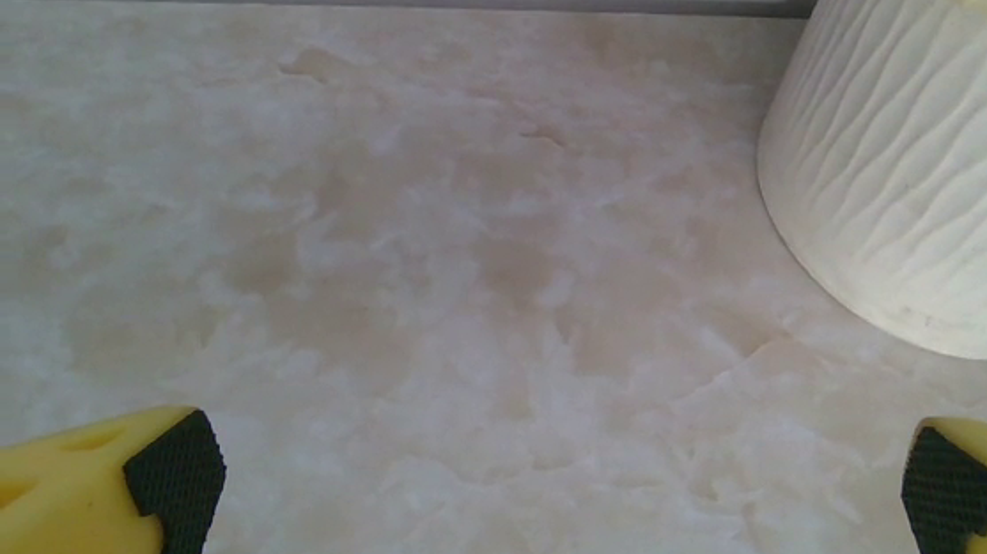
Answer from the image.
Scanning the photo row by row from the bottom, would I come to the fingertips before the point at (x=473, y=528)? no
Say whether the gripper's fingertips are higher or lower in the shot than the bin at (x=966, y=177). lower
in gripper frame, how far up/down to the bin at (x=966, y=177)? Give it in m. 0.047 m down
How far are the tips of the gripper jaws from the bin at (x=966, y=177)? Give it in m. about 0.258 m
